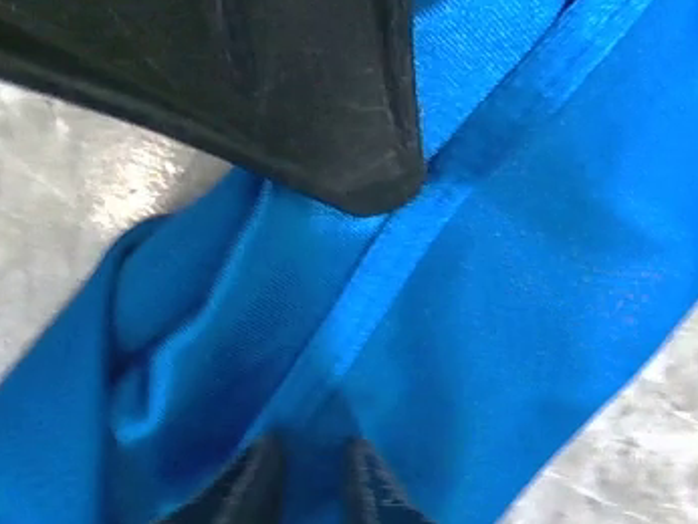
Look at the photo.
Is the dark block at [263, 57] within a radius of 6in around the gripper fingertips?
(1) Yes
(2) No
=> (1)
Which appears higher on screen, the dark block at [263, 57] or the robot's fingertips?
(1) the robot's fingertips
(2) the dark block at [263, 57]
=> (2)
